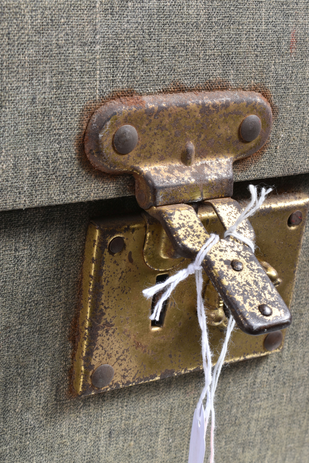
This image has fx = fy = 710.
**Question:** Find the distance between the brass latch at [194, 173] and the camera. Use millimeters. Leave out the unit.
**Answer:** 160

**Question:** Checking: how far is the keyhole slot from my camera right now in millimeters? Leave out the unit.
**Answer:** 176

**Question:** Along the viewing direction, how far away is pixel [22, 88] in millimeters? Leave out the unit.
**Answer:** 140

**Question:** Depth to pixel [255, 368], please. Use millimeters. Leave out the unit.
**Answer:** 212

